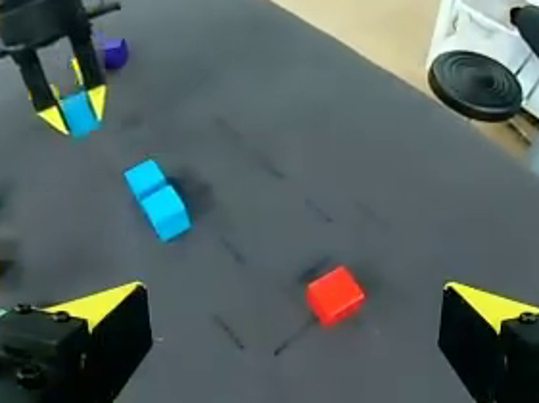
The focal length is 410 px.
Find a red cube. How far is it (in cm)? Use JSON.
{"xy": [332, 296], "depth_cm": 27.6}
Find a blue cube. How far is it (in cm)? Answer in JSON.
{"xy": [164, 208], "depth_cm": 32.3}
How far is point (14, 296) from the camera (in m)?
0.277
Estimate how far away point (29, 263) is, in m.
0.302
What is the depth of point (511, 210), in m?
0.369
